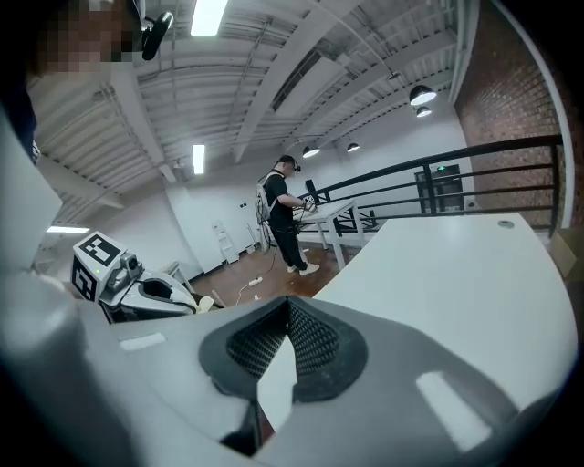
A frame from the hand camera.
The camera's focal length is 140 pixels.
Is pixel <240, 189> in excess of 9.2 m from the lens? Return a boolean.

False

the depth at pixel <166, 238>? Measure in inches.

Roughly 111.5 in

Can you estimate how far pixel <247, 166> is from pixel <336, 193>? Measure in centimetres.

Roughly 358.2 cm

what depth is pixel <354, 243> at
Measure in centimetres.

Roughly 188.3 cm

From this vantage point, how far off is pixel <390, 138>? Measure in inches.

Roughly 144.7 in

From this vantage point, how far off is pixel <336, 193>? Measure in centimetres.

Roughly 546.1 cm

